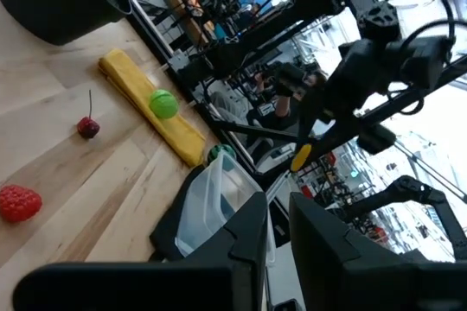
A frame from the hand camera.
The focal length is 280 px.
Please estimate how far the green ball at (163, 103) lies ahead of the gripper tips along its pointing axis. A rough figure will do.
about 390 mm
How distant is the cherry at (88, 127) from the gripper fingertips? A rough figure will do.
about 290 mm
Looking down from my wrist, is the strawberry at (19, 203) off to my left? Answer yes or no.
yes
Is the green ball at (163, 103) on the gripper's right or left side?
left
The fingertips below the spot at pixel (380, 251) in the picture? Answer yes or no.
no
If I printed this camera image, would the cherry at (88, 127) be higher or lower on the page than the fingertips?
higher
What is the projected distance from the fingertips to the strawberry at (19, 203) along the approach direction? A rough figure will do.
about 78 mm
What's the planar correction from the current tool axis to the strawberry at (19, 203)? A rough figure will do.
180 mm to the left / 43 mm down
